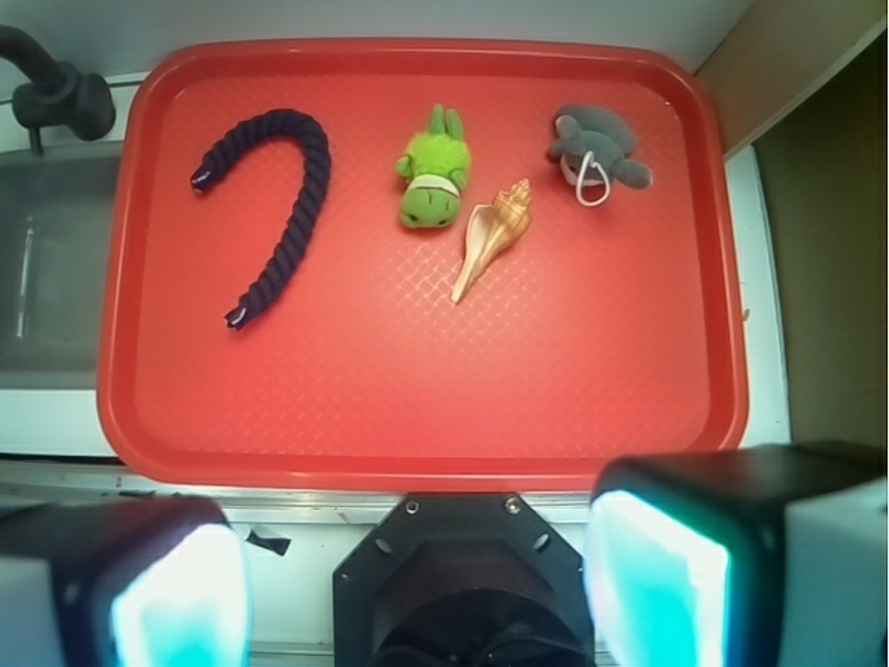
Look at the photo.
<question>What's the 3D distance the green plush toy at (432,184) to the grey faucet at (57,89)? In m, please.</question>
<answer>Close to 0.270 m.</answer>
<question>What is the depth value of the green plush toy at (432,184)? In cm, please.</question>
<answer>I'd estimate 29.6 cm.</answer>
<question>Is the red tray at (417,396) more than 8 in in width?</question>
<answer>yes</answer>
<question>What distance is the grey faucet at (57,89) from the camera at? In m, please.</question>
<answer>Around 0.289 m.</answer>
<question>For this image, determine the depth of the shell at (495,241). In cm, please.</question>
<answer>It's roughly 30.2 cm from the lens.</answer>
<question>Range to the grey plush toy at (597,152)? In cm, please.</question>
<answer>29.0 cm or so.</answer>
